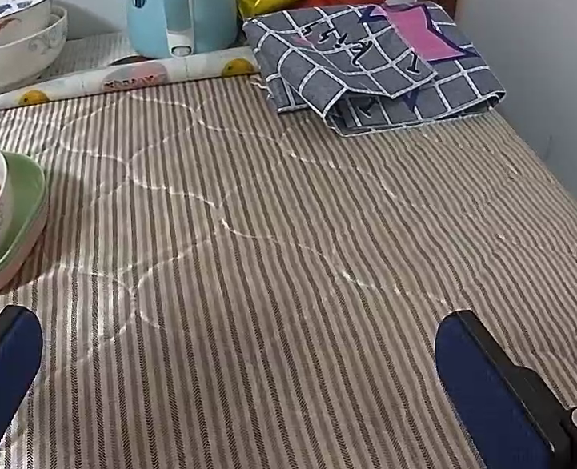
the spot at pixel (82, 383) range from camera - 293 millimeters
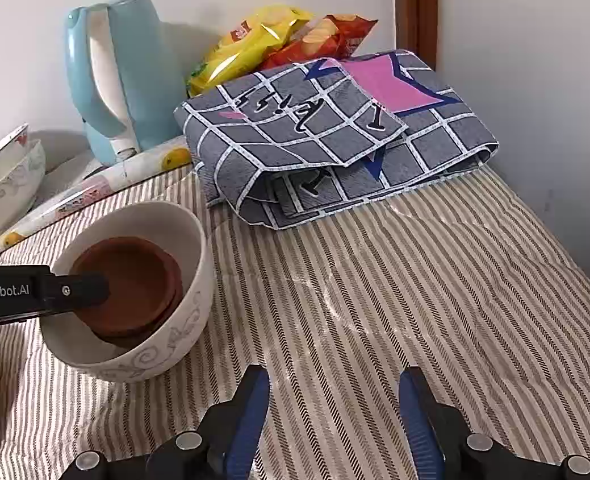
the spot at pixel (352, 452) range from camera - 153 millimeters
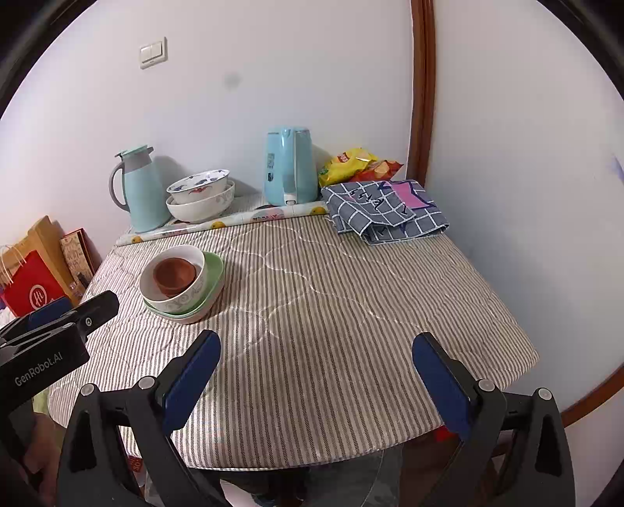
the spot at pixel (454, 391) range from camera - 68 millimeters
